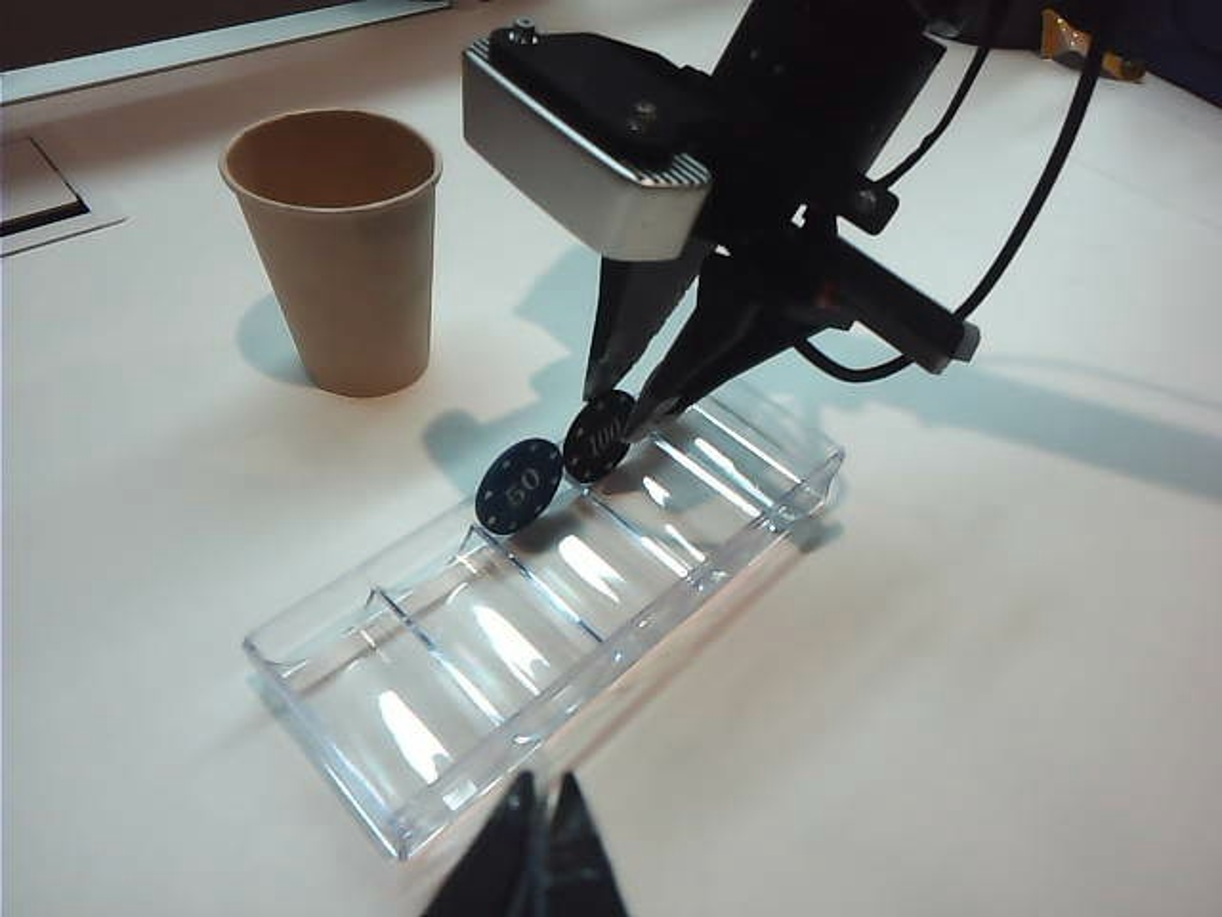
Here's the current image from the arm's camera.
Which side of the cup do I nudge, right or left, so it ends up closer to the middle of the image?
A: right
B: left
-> B
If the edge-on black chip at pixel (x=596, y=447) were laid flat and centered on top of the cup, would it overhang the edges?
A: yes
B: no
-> B
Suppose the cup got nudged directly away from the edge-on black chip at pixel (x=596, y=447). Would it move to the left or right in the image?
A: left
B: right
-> A
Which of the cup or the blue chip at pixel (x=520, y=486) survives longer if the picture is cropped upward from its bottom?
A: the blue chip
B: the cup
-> B
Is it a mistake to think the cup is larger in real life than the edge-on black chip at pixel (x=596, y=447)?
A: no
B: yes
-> A
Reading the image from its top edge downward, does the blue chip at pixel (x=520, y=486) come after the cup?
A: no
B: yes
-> B
